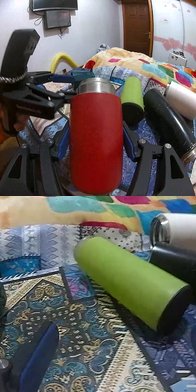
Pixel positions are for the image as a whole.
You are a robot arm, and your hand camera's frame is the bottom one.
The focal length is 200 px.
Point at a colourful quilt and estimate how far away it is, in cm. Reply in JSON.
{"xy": [93, 201], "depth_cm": 61.2}
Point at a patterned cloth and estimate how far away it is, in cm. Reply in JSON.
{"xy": [93, 353], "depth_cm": 19.9}
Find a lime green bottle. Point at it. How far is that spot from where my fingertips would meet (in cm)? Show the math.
Where the fingertips would meet: pixel (125, 322), depth ≈ 13.1 cm
Lime green bottle: pixel (131, 285), depth ≈ 22.2 cm
Forward = object depth − fingertip depth = 22.2 − 13.1 = 9.1 cm
Right of the fingertips ≈ 0.7 cm
Down from the fingertips ≈ -1.8 cm
Straight-line distance = √(forward² + right² + down²) = √(9.1² + 0.7² + (-1.8)²) = 9.3 cm
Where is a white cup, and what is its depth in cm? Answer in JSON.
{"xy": [190, 233], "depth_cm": 32.7}
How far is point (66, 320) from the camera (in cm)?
23.3
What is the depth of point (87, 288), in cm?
28.5
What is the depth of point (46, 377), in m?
0.167
